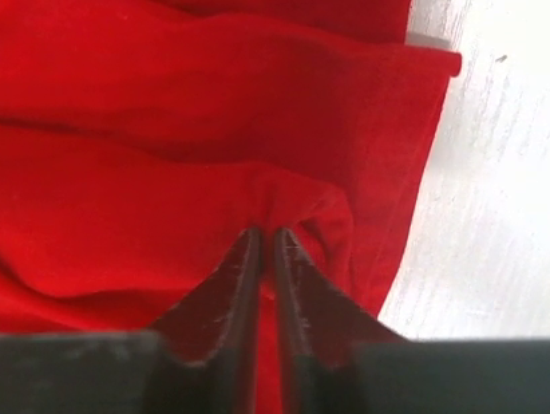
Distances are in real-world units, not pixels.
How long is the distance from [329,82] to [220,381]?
0.125 metres

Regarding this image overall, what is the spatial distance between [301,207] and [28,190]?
94 millimetres

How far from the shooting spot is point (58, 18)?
0.159 metres

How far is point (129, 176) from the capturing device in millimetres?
176

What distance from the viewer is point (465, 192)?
0.180 m

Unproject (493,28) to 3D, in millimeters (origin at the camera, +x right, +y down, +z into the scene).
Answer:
(66, -54, 154)

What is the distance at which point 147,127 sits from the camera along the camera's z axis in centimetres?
18.0

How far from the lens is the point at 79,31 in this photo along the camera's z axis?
0.161 metres

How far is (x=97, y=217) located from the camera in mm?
174

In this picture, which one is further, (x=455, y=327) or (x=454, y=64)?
(x=455, y=327)

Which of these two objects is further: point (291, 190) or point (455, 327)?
point (455, 327)

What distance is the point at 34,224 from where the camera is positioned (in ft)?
0.573

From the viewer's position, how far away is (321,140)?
0.169m

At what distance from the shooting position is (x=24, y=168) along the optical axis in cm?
18.0

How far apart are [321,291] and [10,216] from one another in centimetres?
12.6

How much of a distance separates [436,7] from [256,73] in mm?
58

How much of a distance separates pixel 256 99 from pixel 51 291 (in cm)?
9.4

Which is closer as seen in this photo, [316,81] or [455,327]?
[316,81]

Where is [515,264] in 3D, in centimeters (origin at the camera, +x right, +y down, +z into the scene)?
(8.7, 2.0, 18.9)

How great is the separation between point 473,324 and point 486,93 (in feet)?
0.300

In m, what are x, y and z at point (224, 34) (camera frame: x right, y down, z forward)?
(-0.015, -0.053, 0.156)
